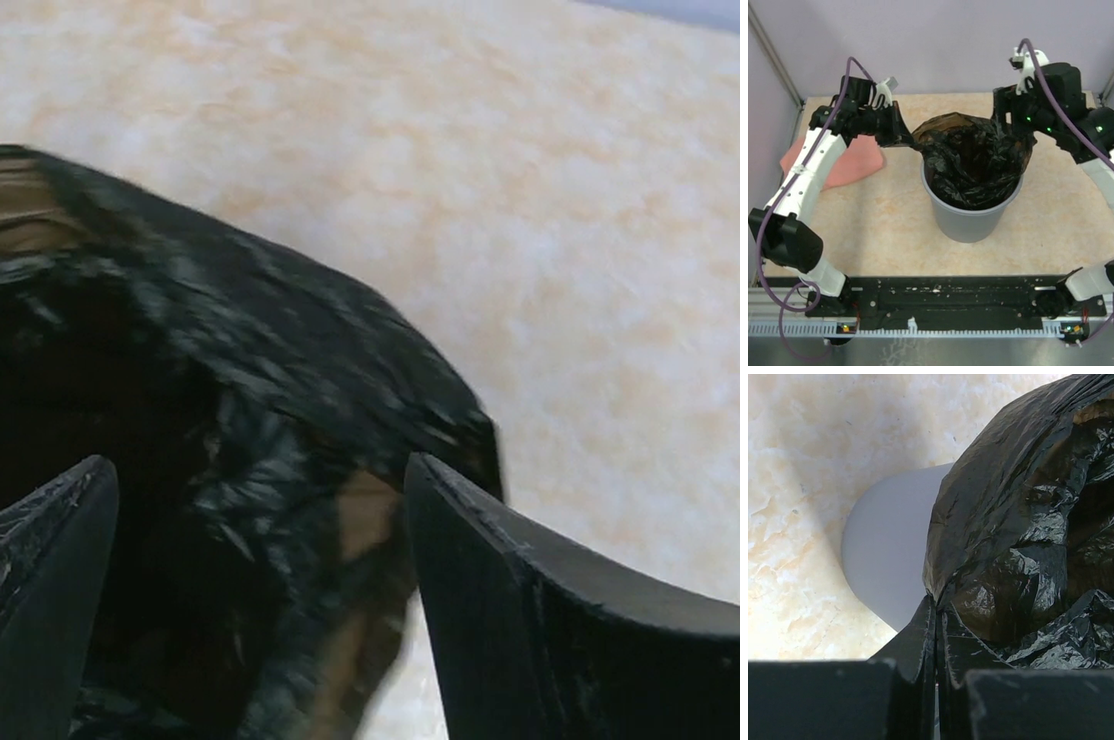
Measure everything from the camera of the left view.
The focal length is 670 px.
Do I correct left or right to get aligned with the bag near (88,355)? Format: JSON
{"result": "left"}
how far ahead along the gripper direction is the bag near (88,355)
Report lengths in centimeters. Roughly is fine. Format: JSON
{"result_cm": 10}
